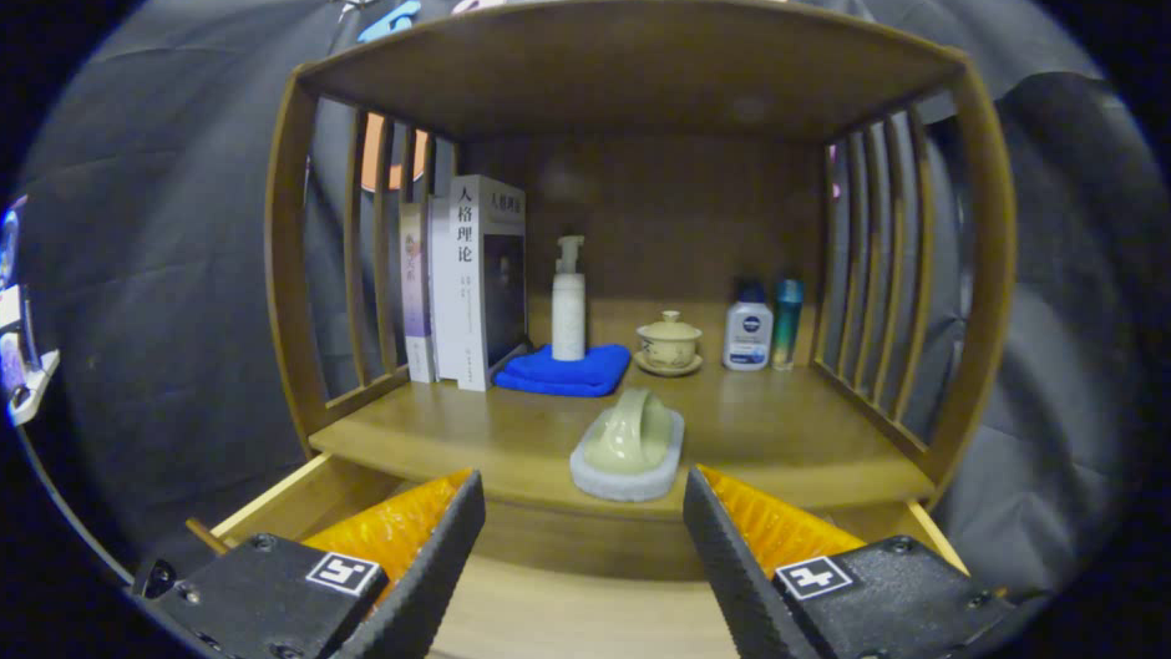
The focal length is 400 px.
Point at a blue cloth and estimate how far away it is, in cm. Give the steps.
Pixel: (587, 376)
Edges: (501, 370), (624, 370)
Span in the image = 624 − 501 = 123 px
Physical span ≈ 14.5 cm
Distance = focal length × physical span / span in the image = 400 × 14.5 / 123 = 47.2 cm
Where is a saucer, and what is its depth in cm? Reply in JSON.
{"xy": [669, 373], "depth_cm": 48.7}
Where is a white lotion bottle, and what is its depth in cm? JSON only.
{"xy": [569, 279], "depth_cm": 52.2}
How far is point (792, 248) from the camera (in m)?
0.503
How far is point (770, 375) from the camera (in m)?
0.491
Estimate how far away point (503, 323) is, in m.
0.494
